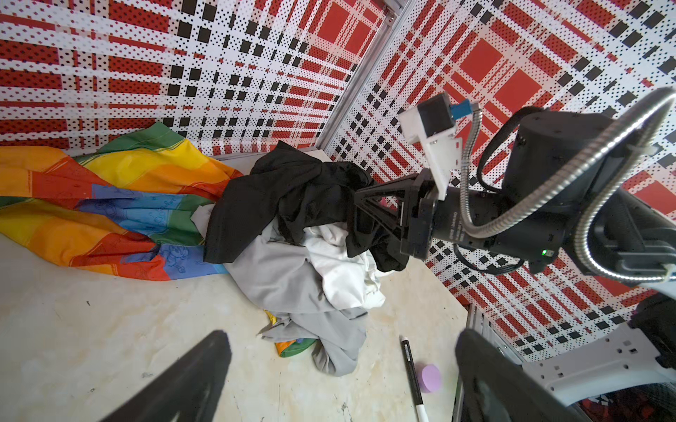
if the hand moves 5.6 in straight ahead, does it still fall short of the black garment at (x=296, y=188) Yes.
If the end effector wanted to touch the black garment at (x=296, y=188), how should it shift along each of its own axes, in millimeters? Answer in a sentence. The TCP reaches the black garment at (x=296, y=188) after a tool-frame translation of 76 mm to the left, 71 mm down and 333 mm forward.
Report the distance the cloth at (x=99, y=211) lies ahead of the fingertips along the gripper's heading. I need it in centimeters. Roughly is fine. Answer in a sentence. In the pointing direction, the distance still to close between the jaws and the cloth at (x=99, y=211) is 25 cm.
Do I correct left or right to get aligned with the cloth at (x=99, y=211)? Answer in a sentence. The cloth at (x=99, y=211) is positioned to the gripper's left.
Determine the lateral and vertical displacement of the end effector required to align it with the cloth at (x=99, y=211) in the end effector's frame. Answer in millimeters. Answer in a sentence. The alignment correction needed for the cloth at (x=99, y=211) in the tool frame is 352 mm to the left and 71 mm down.
